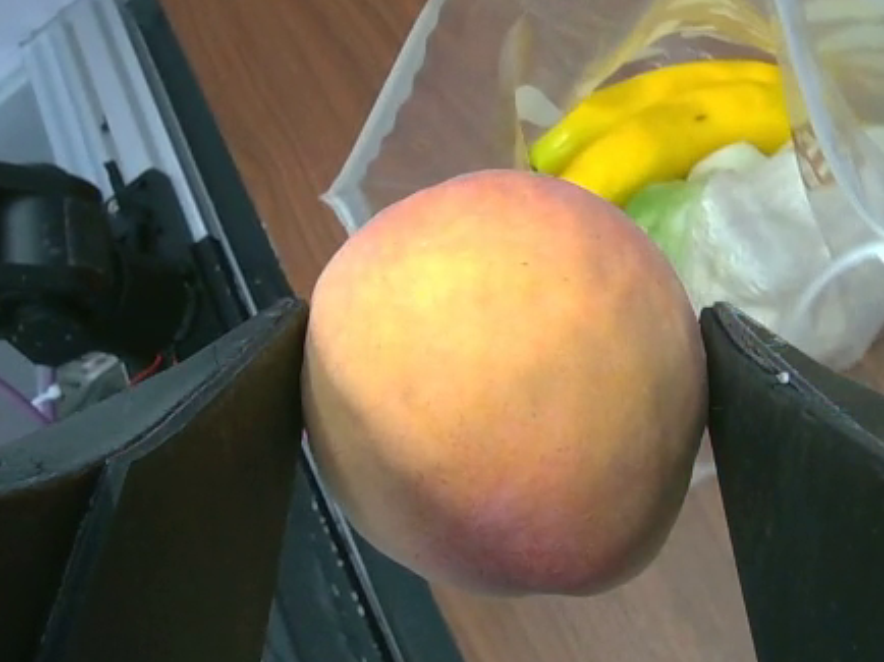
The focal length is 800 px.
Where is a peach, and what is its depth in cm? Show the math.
Position in the image: (508, 373)
Opposite edges: (484, 591), (528, 174)
Size in pixels = √((528 - 484)² + (591 - 174)²) = 419 px
Physical size ≈ 6.4 cm
Depth = focal length × physical size / size in pixels = 800 × 6.4 / 419 = 12.2 cm
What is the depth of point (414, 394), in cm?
11.2
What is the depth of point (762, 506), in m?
0.113
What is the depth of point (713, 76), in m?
0.340
